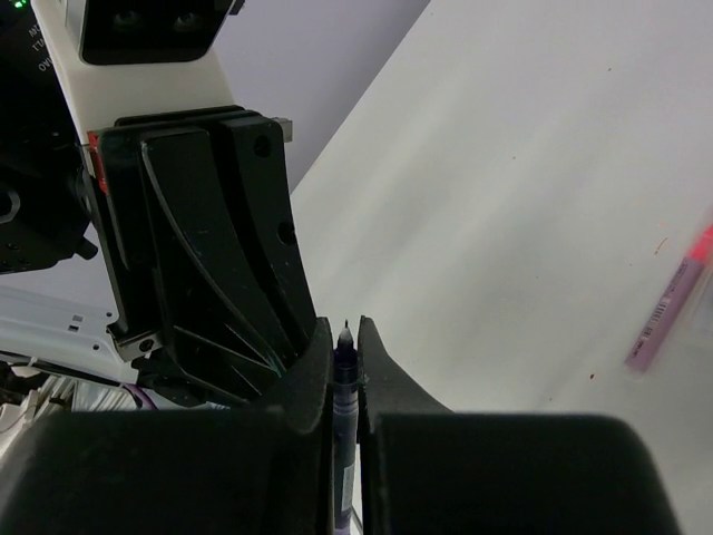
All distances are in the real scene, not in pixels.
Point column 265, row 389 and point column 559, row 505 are 14.9 cm apart.
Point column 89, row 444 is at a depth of 3.3 cm.
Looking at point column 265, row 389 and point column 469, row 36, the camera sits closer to point column 265, row 389.
